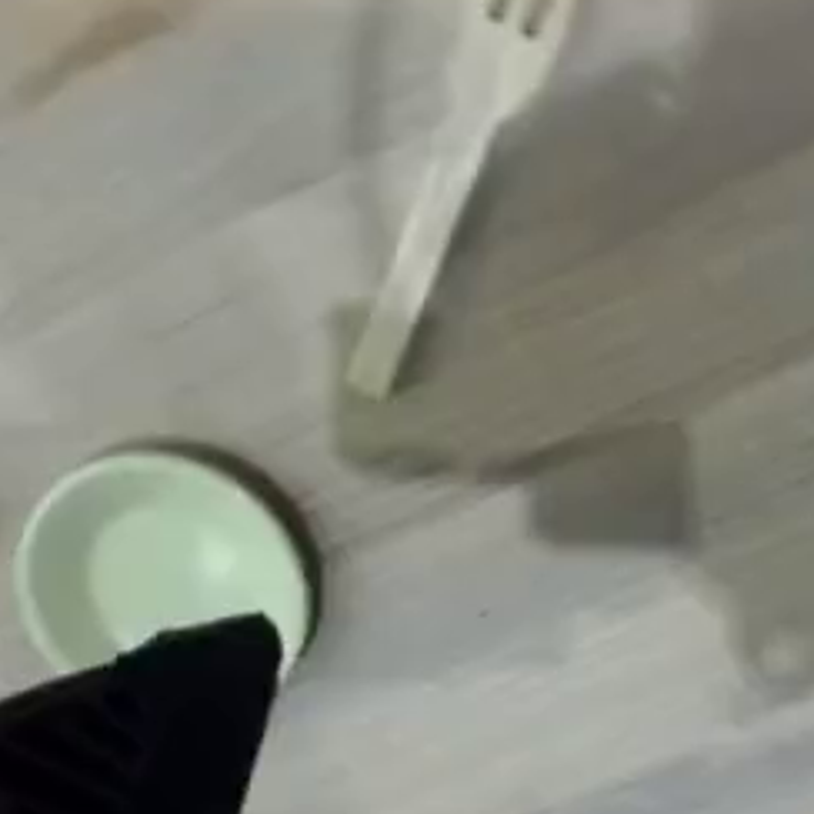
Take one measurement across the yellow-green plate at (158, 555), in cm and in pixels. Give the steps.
Actual span ≈ 8.1 cm
Edges: (15, 552), (315, 561)
Span in pixels = √((315 - 15)² + (561 - 552)²) = 300 px
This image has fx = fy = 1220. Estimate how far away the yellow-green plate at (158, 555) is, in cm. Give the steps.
Distance from the camera = focal length · actual span / span in pixels = 1220 · 8.1 / 300 = 32.9 cm
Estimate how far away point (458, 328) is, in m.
0.31
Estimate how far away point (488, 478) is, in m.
0.32
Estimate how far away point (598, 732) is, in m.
0.35
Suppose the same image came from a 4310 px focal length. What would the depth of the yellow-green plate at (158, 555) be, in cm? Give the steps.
Distance from the camera = focal length · actual span / span in pixels = 4310 · 8.1 / 300 = 116.4 cm
